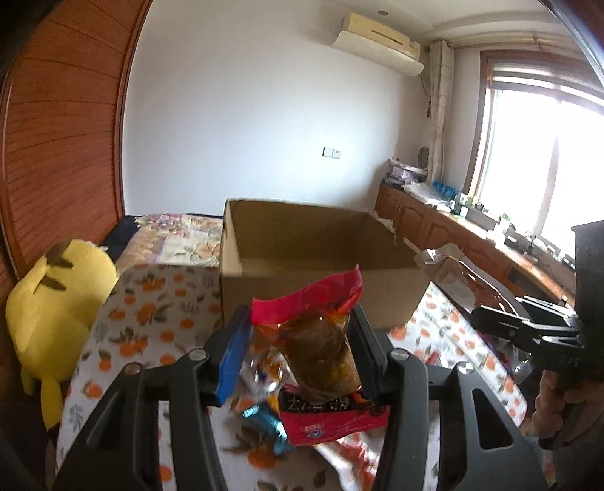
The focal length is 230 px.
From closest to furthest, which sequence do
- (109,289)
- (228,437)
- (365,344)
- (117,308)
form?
1. (365,344)
2. (228,437)
3. (117,308)
4. (109,289)

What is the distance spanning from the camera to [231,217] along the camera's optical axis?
0.414 meters

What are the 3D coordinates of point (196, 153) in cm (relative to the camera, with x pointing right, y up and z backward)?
(-86.6, 81.8, -168.0)

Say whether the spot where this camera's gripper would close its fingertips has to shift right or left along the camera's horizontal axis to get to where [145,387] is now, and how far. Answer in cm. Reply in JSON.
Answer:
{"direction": "left", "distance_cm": 5.5}

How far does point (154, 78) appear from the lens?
4.028 ft

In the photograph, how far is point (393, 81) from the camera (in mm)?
1686

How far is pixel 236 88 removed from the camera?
58.70 inches

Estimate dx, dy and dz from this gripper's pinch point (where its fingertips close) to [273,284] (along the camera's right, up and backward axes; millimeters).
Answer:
(-27, 1, -100)

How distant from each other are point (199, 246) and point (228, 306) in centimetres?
82.4

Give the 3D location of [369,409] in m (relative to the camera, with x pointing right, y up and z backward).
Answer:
(0.041, -0.094, -0.110)

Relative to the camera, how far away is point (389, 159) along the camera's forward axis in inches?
82.51

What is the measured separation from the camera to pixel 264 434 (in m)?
0.180

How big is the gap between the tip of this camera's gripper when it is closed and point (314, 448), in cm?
16.8

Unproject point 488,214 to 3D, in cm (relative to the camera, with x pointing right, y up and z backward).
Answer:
(148.8, 28.7, -137.1)

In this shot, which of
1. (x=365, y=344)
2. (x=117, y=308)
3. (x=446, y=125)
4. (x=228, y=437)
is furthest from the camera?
(x=446, y=125)

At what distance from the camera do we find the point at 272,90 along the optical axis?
1570 millimetres

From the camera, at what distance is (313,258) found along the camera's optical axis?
0.511 meters

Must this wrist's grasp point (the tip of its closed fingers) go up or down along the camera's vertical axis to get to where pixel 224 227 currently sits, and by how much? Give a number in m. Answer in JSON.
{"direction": "up", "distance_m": 0.068}

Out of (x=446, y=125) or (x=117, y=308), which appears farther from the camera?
(x=446, y=125)

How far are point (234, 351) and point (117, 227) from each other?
3.562 feet

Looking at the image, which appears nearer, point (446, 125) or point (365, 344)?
point (365, 344)

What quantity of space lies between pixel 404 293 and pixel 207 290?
12.16 inches

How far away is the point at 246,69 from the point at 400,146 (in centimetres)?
164.4

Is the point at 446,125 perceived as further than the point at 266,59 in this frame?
Yes

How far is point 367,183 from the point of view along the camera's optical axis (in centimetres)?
218.0

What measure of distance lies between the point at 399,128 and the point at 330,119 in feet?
2.493

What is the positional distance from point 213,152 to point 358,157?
131.4cm
